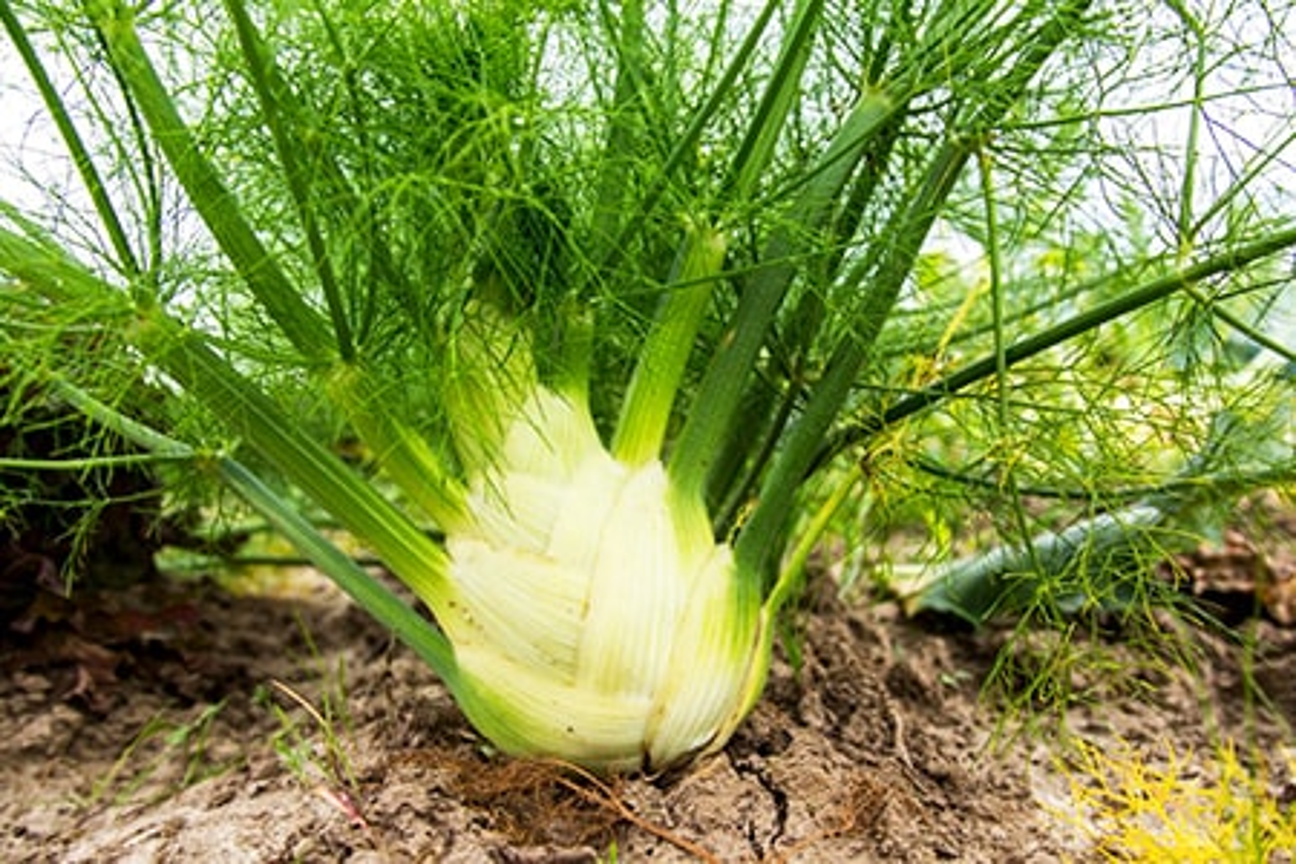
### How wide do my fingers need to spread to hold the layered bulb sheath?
89 mm

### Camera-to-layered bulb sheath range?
670 mm

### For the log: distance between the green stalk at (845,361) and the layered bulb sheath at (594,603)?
105 mm

